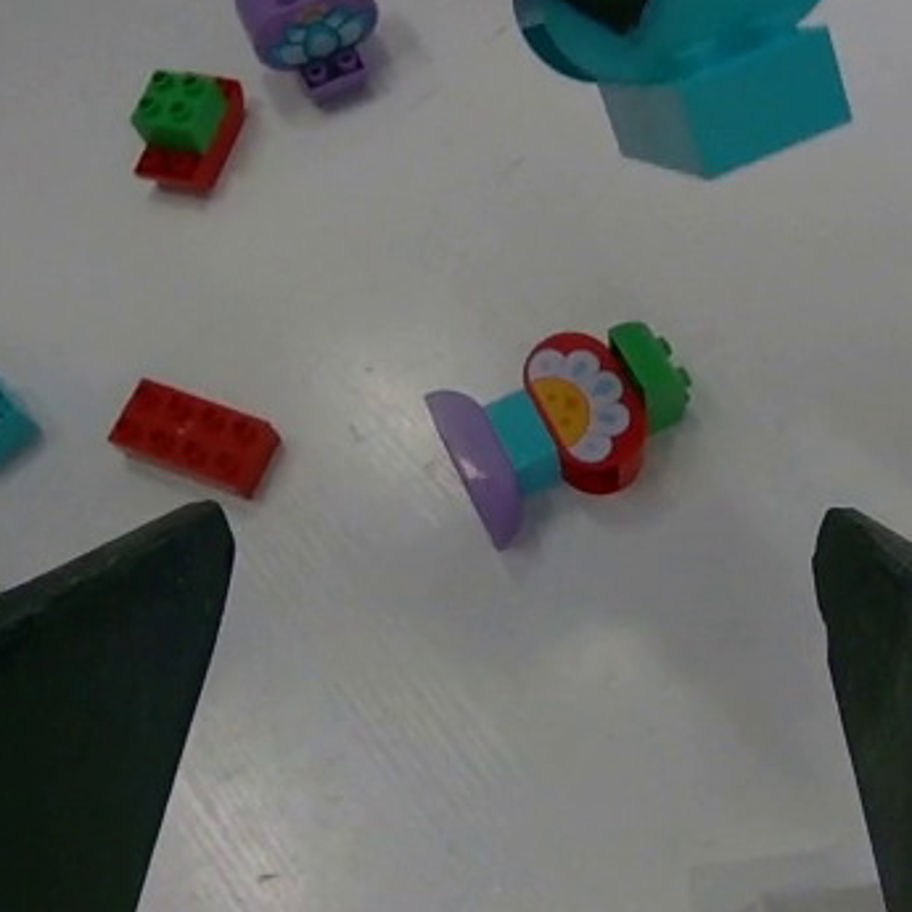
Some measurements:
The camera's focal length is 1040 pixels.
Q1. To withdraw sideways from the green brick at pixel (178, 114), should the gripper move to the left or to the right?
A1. right

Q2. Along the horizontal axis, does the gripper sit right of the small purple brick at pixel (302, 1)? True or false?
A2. True.

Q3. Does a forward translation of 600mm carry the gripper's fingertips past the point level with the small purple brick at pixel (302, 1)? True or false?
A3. True.

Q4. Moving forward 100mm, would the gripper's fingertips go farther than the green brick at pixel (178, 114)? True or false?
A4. False.

